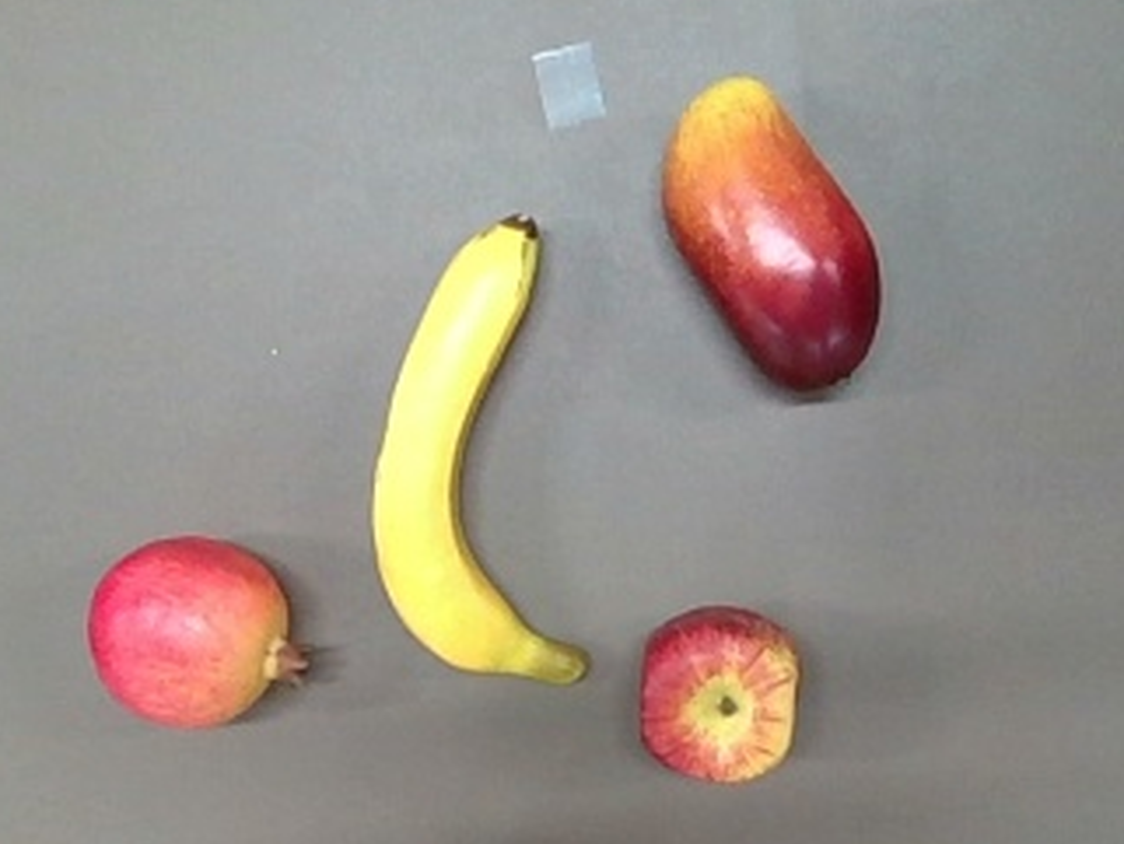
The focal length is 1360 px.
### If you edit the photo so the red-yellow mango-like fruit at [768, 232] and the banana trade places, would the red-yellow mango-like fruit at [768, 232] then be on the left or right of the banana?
Left.

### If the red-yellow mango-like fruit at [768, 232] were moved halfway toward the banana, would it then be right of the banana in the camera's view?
Yes.

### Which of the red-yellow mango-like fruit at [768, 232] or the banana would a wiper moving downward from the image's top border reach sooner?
The red-yellow mango-like fruit.

